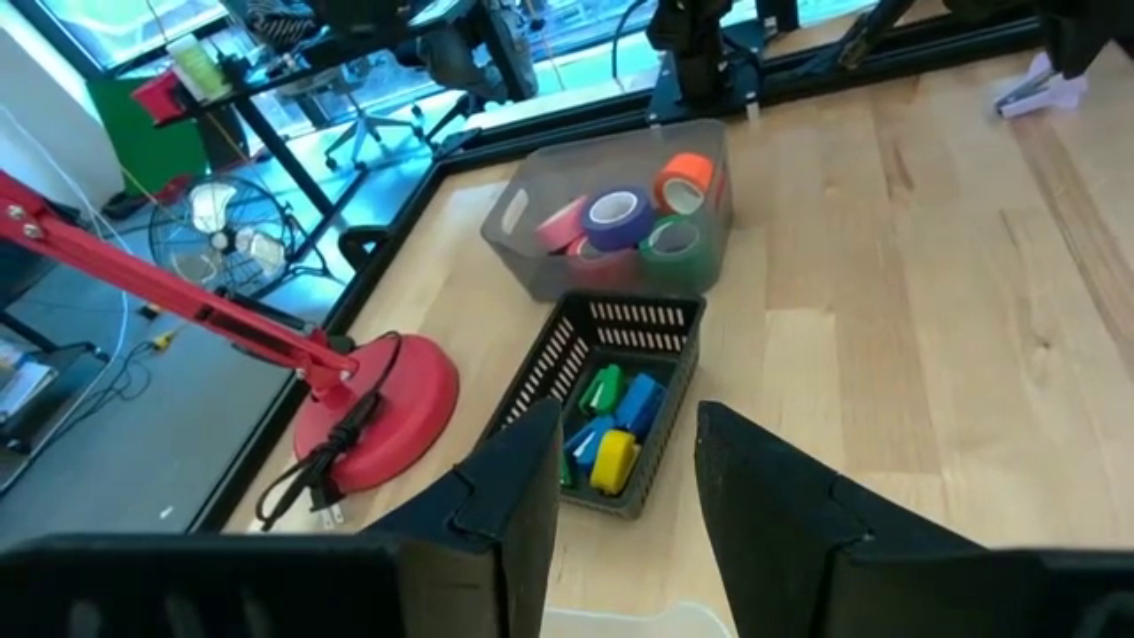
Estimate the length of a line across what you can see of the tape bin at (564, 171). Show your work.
Real size ~ 21.5 cm
Opposite edges: (487, 217), (733, 205)
Size in pixels = sqrt((733 - 487)**2 + (217 - 205)**2) = 246 px
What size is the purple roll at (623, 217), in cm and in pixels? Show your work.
Real size ~ 6.0 cm
Opposite edges: (583, 225), (652, 212)
Size in pixels = sqrt((652 - 583)**2 + (225 - 212)**2) = 70 px
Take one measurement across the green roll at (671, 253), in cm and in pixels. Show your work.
Real size ~ 6.2 cm
Opposite edges: (640, 253), (718, 253)
Size in pixels = 718 - 640 = 78 px
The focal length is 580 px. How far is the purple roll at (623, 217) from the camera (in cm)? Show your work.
Depth = focal length * real size / size in pixels = 580 * 6.0 / 70 = 49.7 cm
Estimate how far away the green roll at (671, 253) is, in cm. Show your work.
Depth = focal length * real size / size in pixels = 580 * 6.2 / 78 = 46.1 cm
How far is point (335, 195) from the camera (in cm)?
325.0
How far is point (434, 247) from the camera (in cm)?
67.3
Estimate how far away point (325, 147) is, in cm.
350.1
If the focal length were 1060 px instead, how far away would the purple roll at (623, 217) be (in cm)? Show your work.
Depth = focal length * real size / size in pixels = 1060 * 6.0 / 70 = 90.9 cm
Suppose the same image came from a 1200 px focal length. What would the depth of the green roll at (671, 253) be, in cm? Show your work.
Depth = focal length * real size / size in pixels = 1200 * 6.2 / 78 = 95.4 cm
